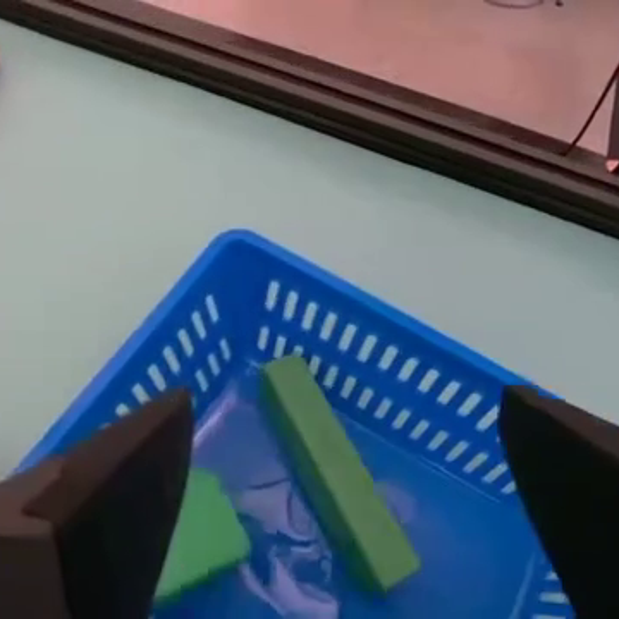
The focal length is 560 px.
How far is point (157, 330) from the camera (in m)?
0.154
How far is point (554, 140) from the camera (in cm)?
146.1
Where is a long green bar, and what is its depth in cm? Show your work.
Location: (336, 473)
Endpoints: (267, 365), (395, 585)
Apparent size = √((395 - 267)² + (585 - 365)²) = 255 px
Real size ≈ 7.4 cm
Distance from the camera = focal length · real size / apparent size = 560 · 7.4 / 255 = 16.3 cm
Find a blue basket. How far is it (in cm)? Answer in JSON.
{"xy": [429, 404], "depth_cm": 17.5}
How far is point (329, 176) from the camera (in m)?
0.257
